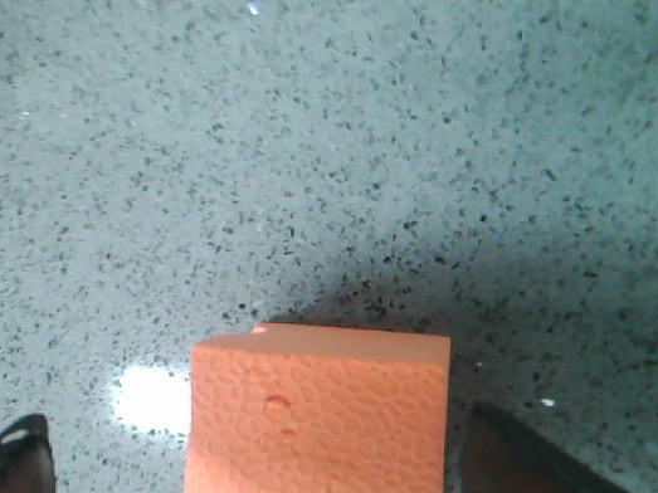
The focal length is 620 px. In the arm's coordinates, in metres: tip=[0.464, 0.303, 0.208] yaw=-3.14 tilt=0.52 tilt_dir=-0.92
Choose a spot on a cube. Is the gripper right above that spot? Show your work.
Cube: pixel (317, 459)
Where the gripper would land: (309, 431)
Gap right in the image ≈ 0.002 m
Gap up in the image ≈ -0.006 m
Image right, in the arm's axes = (cos(yaw), sin(yaw)) = (cos(-3.14), sin(-3.14)) = (-1.000, -0.002)
Image up, in the arm's axes = (-sin(yaw), cos(yaw)) = (0.002, -1.000)
Move = gap right × image right + gap up × image up = 0.002 × (-1.000, -0.002) + (-0.006) × (0.002, -1.000) = (-0.002, 0.006) m
Target = tip + move = (0.464, 0.303) + (-0.002, 0.006) = (0.462, 0.309) m
Distance to move = √((-0.002)² + 0.006²) = 0.006 m
Lined up (within 0.02 m)? 0.006 < 0.02, so yes
